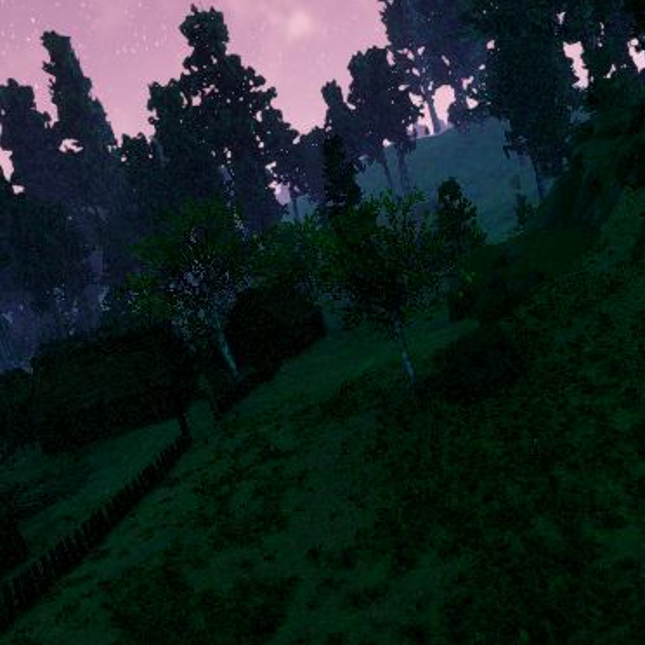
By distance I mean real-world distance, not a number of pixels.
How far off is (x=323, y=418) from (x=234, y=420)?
8350mm

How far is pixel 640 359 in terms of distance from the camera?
68.0ft

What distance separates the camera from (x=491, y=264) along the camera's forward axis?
44.1m

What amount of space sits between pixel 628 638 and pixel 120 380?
43.7 metres

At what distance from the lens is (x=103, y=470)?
43188 mm

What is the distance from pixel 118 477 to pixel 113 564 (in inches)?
691

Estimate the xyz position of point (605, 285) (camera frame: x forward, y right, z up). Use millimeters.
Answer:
(28286, 14611, 1876)

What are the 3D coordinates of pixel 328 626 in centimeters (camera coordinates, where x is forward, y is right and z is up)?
(1592, 19, -881)

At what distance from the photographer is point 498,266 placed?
1621 inches

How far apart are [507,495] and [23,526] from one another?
33.0 m

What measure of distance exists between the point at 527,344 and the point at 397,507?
1166 cm

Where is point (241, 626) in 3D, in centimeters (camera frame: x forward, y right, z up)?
(1712, -248, -944)

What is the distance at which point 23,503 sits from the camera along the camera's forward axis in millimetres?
42275

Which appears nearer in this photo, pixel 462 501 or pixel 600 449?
pixel 600 449

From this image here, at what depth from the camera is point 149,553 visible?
76.2 ft

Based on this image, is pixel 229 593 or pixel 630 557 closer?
pixel 630 557

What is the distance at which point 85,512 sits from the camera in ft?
113

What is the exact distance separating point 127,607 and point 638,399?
62.4 feet

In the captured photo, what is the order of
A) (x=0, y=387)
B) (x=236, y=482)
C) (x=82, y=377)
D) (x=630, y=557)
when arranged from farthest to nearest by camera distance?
1. (x=0, y=387)
2. (x=82, y=377)
3. (x=236, y=482)
4. (x=630, y=557)

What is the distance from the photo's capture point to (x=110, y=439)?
48.1 metres

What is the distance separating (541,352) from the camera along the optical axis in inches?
1010

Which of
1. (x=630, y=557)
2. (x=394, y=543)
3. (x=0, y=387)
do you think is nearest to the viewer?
(x=630, y=557)

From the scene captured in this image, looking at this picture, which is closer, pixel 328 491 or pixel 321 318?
pixel 328 491
